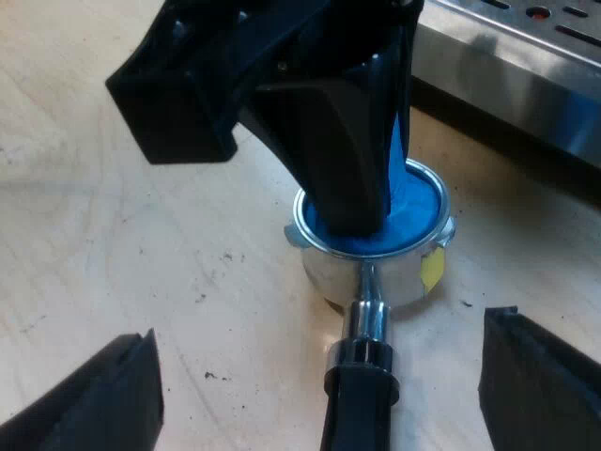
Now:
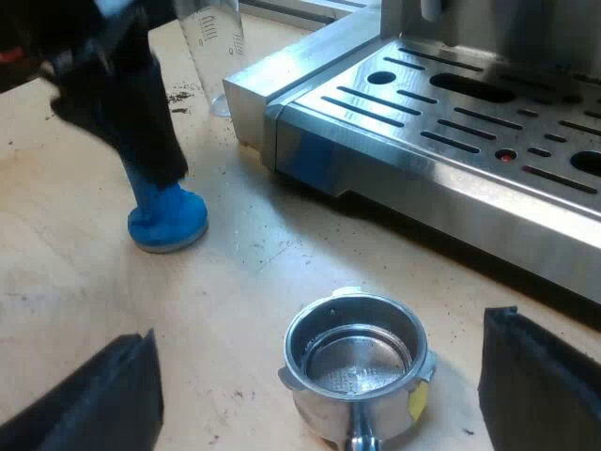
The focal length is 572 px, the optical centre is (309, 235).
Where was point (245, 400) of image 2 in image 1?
[234, 262]
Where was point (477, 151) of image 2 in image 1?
[506, 7]
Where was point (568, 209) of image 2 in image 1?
out of view
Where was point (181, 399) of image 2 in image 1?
[167, 258]
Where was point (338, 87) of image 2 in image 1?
out of view
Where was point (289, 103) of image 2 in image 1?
out of view
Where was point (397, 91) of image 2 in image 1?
out of view
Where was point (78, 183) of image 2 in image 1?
[60, 33]
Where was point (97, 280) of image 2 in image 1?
[79, 134]
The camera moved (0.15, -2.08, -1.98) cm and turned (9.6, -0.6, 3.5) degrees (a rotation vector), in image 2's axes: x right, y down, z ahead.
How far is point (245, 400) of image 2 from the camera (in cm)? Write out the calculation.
Match in image 1: (234, 262)
Lens distortion: small
Corrected for the turn = (234, 262) rotated by (-9.6, 0.6, -3.5) degrees = (243, 364)
Parallax in y = 364 - 400 = -36 px
Pixels from centre = 364 - 235 = 129 px
Depth = (focal length * move down - pixels from centre * move ahead) / parallax = (572 * (-2.08) - 129 * (-1.98)) / (-36) = (-1189.76 - (-255.42)) / (-36) = -934.34 / (-36) = 26.0 cm
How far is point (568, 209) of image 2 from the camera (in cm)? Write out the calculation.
Match in image 1: out of view, so can't triangulate
Estimated depth ~ 25.6 cm
